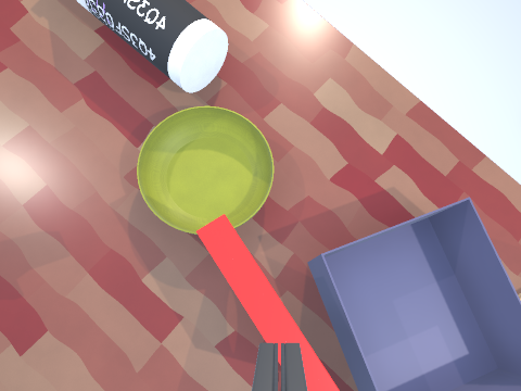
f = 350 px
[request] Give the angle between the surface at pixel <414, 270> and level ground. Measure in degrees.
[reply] 0
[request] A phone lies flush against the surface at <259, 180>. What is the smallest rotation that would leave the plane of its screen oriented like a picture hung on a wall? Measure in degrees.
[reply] 54
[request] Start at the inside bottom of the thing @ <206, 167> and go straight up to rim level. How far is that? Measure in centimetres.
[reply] 2.4
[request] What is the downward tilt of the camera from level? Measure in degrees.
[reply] 74
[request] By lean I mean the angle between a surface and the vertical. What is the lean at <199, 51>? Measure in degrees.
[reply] 0
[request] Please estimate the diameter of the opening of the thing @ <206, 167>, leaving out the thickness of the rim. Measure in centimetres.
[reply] 11.8
